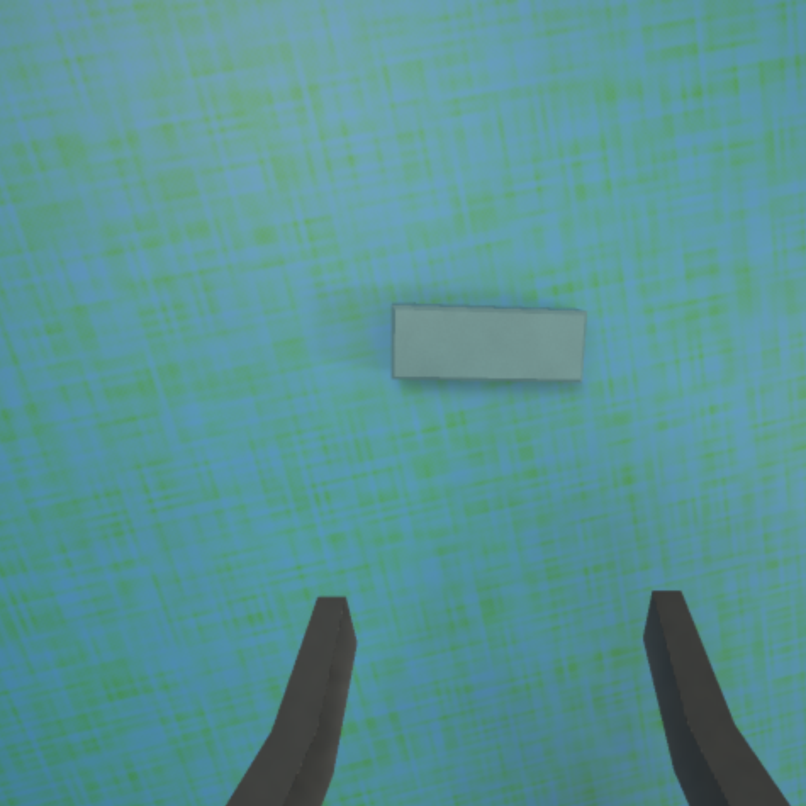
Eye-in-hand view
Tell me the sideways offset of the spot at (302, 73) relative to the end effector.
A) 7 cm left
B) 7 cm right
A)
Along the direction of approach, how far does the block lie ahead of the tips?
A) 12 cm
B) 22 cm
A)
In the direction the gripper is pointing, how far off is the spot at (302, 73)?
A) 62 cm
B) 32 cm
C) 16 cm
C)
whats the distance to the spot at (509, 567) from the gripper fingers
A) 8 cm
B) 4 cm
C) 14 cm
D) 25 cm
C)
